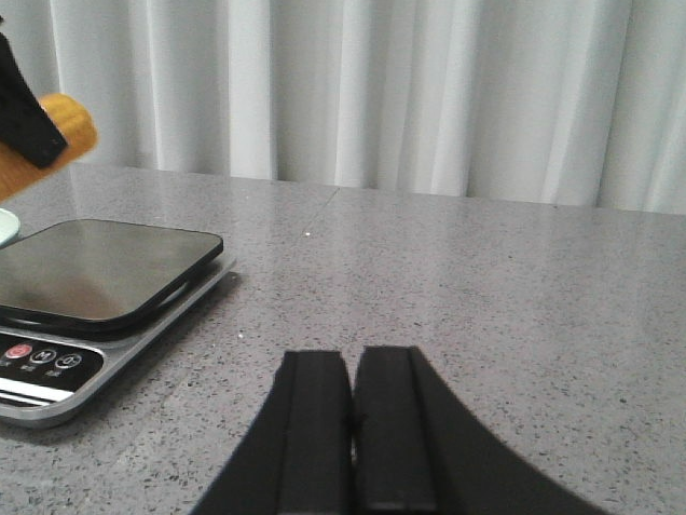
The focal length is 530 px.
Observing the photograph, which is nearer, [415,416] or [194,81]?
[415,416]

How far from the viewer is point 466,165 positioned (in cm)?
68.5

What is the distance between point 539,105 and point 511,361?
0.43 metres

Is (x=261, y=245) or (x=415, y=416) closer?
(x=415, y=416)

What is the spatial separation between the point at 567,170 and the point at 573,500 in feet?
2.15

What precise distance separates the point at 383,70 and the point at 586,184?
289 millimetres

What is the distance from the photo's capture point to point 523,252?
0.50m

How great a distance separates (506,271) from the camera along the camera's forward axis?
0.46 metres

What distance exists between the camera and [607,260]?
1.615ft

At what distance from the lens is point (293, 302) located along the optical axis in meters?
0.39

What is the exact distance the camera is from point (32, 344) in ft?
0.92

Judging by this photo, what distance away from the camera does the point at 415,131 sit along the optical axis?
2.266ft

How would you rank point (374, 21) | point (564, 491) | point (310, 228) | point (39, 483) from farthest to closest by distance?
point (374, 21), point (310, 228), point (39, 483), point (564, 491)

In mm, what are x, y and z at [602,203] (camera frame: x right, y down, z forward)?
(328, -68, 677)

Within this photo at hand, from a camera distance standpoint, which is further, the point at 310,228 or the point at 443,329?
the point at 310,228

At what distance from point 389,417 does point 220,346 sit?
253mm

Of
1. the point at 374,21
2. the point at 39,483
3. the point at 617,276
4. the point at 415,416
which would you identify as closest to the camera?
the point at 415,416

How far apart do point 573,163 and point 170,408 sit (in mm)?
564

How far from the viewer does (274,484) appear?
0.227ft

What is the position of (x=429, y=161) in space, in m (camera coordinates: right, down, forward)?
(0.114, -0.126, 0.694)

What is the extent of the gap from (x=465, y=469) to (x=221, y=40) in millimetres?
729

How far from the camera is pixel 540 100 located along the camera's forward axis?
0.65 metres

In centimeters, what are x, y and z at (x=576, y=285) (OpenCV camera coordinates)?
(19.0, 2.3, 43.7)
